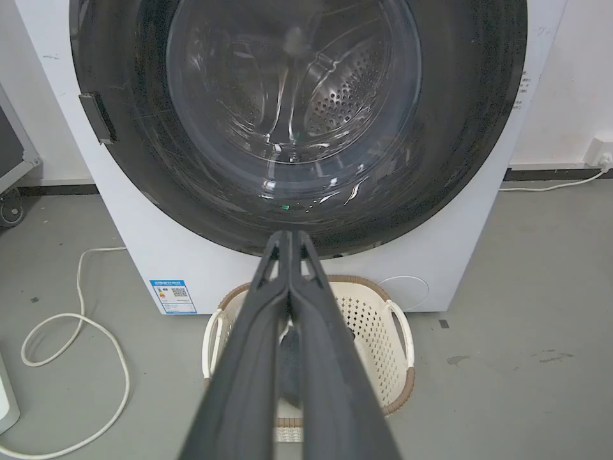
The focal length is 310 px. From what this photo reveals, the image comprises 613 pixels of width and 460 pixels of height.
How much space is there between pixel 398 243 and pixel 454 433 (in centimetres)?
32.2

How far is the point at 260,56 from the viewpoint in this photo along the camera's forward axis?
0.38 metres

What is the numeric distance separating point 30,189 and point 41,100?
0.39m

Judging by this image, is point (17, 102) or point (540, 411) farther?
point (17, 102)

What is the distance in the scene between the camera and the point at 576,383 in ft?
1.85

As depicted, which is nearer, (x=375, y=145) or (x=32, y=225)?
(x=375, y=145)

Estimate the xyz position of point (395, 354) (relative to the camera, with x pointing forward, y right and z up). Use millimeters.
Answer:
(491, 137, -194)

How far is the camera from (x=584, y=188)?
1.03m

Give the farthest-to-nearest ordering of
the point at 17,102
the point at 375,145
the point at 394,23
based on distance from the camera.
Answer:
the point at 17,102
the point at 375,145
the point at 394,23

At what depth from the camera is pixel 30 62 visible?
0.85 meters

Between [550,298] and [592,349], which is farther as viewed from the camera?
[550,298]

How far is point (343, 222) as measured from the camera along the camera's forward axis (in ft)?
1.46

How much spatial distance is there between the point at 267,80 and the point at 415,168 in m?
0.22

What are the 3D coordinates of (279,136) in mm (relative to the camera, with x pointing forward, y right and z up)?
(449, -40, 135)

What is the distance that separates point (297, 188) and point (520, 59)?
304 millimetres

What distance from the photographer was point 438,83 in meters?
0.35

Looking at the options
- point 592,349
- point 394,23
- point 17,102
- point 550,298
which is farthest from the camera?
point 17,102

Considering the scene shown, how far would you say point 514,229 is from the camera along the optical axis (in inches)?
35.11

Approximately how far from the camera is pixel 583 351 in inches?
24.05

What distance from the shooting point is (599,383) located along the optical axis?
1.836 feet

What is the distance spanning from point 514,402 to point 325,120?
57.6 cm

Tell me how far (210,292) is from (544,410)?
63.1cm

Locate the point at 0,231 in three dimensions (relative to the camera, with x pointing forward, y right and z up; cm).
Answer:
(100.0, -103.9, -0.6)
